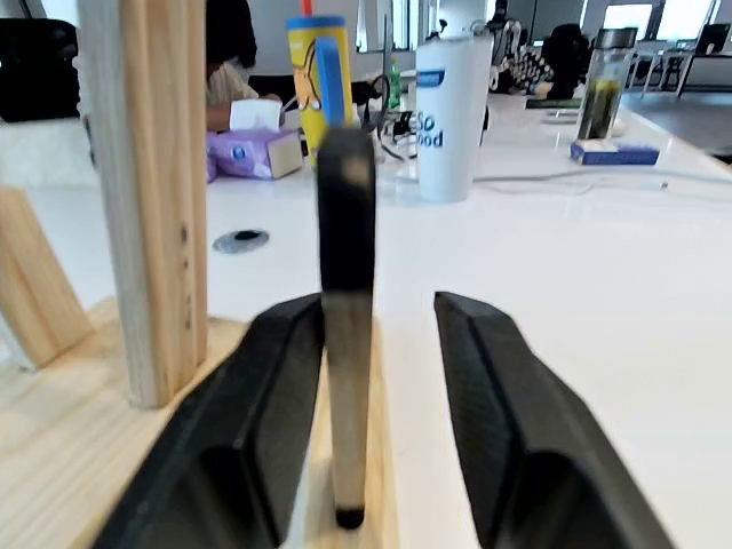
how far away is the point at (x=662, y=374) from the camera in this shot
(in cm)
The point at (x=662, y=374) has a depth from the camera of 19.3 centimetres.
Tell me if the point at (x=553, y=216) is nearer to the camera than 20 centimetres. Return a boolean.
False
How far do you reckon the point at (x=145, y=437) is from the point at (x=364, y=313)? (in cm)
distance from the point at (x=145, y=437) to the point at (x=364, y=313) is roughly 13.7 centimetres
